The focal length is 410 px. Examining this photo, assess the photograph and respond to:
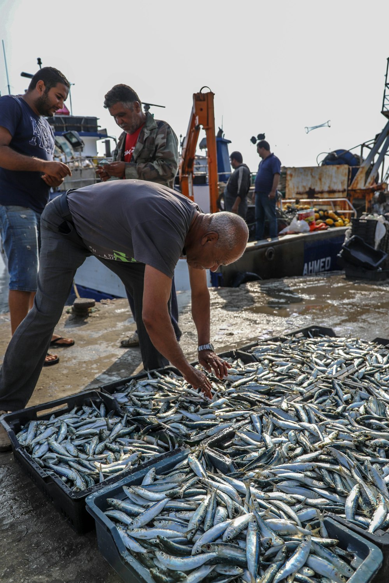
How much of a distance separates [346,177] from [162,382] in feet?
46.0

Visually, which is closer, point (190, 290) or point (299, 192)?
point (190, 290)

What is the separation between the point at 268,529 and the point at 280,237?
942 centimetres

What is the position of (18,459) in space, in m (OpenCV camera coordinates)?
(-1.17, 1.11, 2.70)

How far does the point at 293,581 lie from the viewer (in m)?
1.56

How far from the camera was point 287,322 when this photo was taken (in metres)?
6.40

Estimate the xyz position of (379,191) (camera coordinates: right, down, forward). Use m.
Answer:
(7.03, -3.81, 15.48)

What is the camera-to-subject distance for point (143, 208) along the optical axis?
2523mm

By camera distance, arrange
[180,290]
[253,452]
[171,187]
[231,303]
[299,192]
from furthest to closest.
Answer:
1. [299,192]
2. [180,290]
3. [231,303]
4. [171,187]
5. [253,452]

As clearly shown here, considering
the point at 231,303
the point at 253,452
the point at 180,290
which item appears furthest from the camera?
the point at 180,290

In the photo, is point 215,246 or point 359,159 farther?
point 359,159

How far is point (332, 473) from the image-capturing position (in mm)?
2242

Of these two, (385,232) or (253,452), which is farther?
(385,232)

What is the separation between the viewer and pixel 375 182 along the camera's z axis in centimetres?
1603

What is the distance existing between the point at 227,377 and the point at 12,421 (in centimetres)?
170

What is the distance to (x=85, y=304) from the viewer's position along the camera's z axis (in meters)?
6.38

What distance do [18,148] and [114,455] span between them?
2.94 meters

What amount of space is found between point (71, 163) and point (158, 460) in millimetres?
16461

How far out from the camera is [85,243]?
3205 millimetres

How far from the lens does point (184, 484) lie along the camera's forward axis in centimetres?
209

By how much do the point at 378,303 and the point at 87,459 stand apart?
633 cm

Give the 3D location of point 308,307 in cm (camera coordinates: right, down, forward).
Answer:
(202, 29, 723)

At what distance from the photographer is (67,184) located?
1574cm
